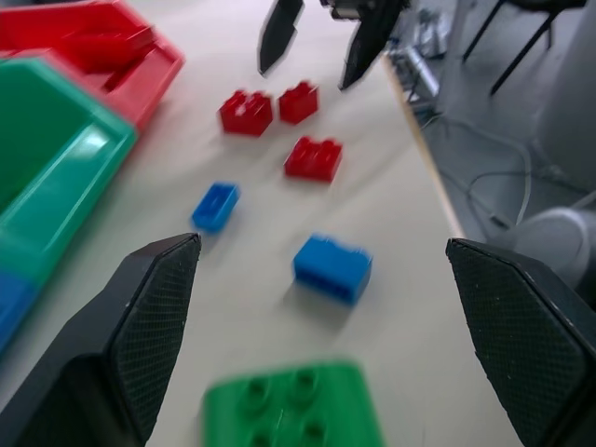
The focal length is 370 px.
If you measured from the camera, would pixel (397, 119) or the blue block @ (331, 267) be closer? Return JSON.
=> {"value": "blue block @ (331, 267)"}
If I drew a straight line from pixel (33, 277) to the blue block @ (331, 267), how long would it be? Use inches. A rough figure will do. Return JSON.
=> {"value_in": 5}
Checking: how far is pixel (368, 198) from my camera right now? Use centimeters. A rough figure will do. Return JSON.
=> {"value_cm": 21}
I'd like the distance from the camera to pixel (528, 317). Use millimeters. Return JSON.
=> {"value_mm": 68}
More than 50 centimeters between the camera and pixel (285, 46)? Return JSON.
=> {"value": false}
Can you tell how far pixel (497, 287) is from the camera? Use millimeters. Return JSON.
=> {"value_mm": 79}
